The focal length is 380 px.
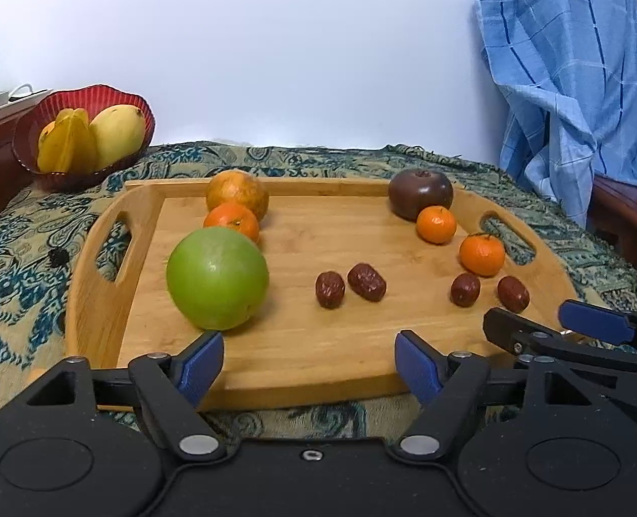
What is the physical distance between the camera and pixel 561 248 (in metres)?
0.380

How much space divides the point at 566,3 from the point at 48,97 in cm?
98.9

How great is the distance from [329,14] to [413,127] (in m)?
0.303

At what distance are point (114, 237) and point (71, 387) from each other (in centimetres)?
25.3

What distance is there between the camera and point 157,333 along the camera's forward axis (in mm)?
210

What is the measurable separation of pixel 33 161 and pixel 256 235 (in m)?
0.364

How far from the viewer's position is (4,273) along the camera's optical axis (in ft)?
0.808

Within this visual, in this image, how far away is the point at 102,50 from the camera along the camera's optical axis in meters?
0.547

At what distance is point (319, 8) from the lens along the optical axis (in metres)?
0.602

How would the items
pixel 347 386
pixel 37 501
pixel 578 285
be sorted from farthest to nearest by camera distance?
pixel 578 285, pixel 347 386, pixel 37 501

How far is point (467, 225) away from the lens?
36.9cm

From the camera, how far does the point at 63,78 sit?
55.1 cm

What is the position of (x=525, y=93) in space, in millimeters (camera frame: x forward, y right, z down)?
(608, 410, -320)

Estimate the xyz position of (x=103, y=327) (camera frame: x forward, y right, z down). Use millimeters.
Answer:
(192, -125, 41)

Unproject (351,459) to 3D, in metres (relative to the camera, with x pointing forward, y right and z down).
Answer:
(0.059, 0.006, 0.035)

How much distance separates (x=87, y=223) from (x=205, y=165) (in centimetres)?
17.0

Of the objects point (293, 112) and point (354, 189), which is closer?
point (354, 189)

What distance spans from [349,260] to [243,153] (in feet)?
0.923

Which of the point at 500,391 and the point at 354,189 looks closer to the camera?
the point at 500,391

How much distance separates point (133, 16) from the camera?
0.530 m

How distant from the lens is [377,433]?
7.29 inches

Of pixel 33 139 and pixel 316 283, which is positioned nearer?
pixel 316 283

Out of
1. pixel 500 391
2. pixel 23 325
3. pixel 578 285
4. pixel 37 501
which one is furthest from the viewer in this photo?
pixel 578 285
